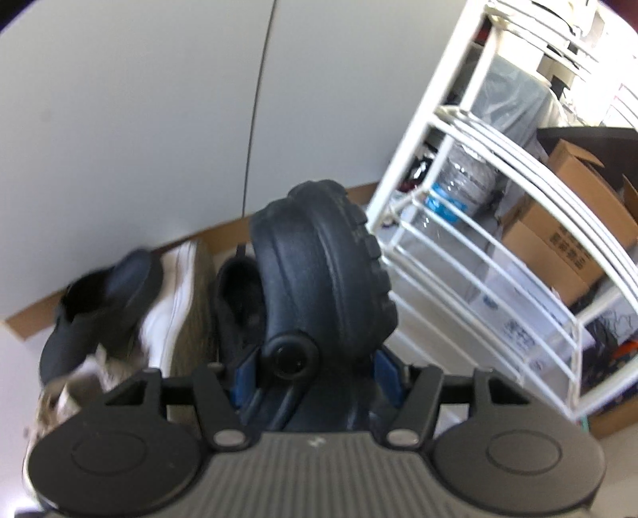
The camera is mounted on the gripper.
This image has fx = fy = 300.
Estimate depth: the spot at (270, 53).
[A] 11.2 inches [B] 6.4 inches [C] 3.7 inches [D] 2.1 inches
A

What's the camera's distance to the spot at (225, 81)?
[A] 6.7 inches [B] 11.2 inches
B

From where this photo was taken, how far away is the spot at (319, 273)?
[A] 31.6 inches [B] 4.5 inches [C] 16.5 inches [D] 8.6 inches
B

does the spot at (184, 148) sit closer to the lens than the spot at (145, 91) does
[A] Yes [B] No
B

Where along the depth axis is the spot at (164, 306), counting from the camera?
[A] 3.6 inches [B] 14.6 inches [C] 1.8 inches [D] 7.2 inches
B

